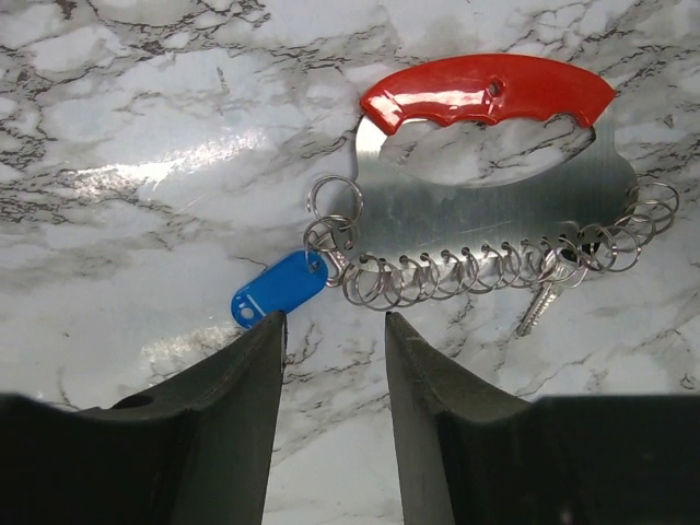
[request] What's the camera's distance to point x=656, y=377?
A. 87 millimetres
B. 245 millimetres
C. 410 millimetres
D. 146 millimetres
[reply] B
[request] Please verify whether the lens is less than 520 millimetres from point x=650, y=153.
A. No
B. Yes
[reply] B
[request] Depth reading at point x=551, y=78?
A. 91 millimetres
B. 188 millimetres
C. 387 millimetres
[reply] B
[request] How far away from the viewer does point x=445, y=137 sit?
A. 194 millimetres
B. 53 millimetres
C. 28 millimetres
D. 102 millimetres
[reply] A
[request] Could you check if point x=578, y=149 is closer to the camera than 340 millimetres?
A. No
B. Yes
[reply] B
